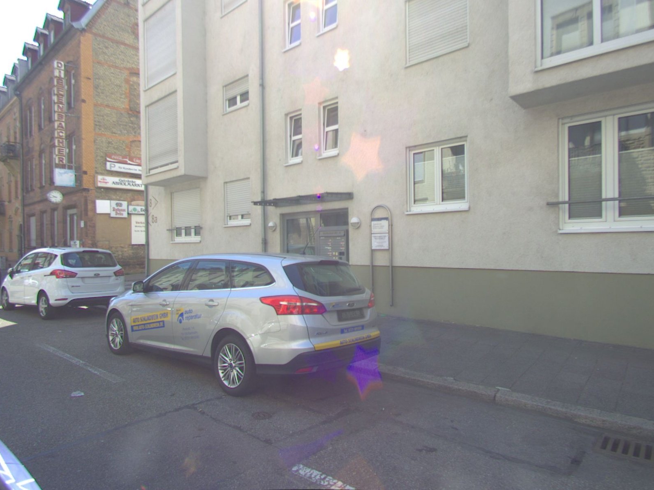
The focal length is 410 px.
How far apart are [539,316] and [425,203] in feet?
8.77

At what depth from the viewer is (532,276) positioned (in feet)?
21.2

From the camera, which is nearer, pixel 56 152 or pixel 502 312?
pixel 502 312

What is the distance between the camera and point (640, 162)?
5.70 meters

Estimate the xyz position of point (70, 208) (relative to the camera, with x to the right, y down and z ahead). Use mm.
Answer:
(-12375, -1711, 19384)

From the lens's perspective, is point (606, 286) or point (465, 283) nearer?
point (606, 286)

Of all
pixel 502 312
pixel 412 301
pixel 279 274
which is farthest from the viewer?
pixel 412 301

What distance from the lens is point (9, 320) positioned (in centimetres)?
900

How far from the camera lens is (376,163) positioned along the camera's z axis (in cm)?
830

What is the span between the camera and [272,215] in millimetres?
10413

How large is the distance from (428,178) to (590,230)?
9.17ft

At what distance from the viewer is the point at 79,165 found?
1980 cm

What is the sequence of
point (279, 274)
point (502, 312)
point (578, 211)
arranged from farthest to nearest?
1. point (502, 312)
2. point (578, 211)
3. point (279, 274)

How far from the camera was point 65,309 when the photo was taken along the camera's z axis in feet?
30.7

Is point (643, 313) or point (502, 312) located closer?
point (643, 313)

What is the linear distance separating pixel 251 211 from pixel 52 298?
495 centimetres

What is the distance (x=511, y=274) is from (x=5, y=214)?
36682 mm

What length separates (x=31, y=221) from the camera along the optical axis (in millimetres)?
26536

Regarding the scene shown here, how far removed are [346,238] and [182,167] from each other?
19.3 ft

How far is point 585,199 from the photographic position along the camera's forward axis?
615cm

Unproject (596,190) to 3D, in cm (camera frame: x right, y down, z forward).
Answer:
(392, -76, 604)

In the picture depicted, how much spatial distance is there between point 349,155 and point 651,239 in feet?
17.4

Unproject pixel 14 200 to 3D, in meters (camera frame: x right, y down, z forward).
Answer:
(-21.94, -3.02, 28.04)
